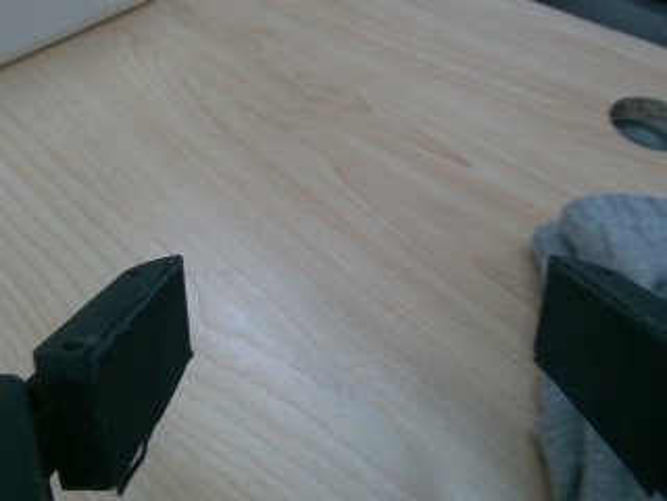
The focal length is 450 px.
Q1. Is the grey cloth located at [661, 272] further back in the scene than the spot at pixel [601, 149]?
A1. No.

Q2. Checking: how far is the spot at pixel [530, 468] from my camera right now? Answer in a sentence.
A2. The estimated depth of the spot at pixel [530, 468] from the camera is 16.6 cm.

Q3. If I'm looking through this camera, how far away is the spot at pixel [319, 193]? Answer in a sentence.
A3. The depth of the spot at pixel [319, 193] is 24.2 cm.

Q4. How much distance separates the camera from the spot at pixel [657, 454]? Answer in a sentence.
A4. Seen from the camera, the spot at pixel [657, 454] lies at a depth of 6.9 cm.

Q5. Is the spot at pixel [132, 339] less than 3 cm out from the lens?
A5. No.

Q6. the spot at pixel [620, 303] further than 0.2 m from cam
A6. No.

